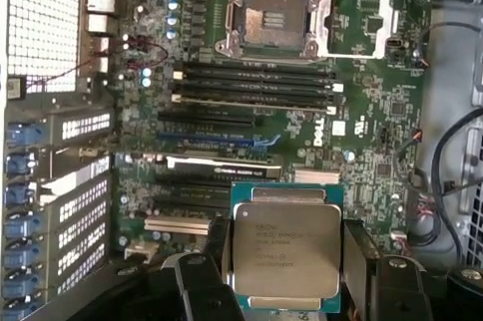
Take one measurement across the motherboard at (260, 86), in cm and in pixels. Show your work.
Real size ≈ 29.2 cm
Opposite edges: (109, 81), (421, 93)
Apparent size = √((421 − 109)² + (93 − 81)²) = 312 px
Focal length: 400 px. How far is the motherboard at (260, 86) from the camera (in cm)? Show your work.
Distance = focal length × real size / apparent size = 400 × 29.2 / 312 = 37.4 cm
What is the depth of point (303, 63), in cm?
36.3
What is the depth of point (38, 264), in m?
0.271
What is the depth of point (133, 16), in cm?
36.3
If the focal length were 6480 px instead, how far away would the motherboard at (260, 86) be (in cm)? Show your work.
Distance = focal length × real size / apparent size = 6480 × 29.2 / 312 = 606.5 cm
